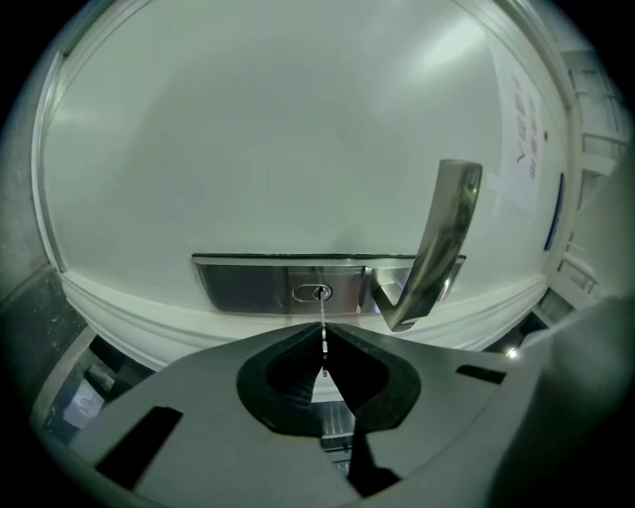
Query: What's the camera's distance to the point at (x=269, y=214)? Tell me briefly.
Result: 11.6 centimeters or so.
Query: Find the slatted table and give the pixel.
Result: I don't see any slatted table in this image.
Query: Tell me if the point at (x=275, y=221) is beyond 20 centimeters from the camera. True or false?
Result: false
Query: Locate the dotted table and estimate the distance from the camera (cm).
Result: I can't find the dotted table in this picture.
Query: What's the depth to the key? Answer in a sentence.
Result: The key sits about 15.2 centimeters away.
